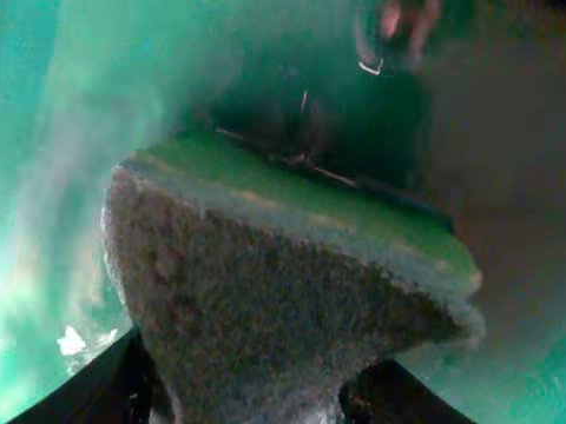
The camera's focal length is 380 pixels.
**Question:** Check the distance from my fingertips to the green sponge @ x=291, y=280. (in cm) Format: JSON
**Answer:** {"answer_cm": 3.9}

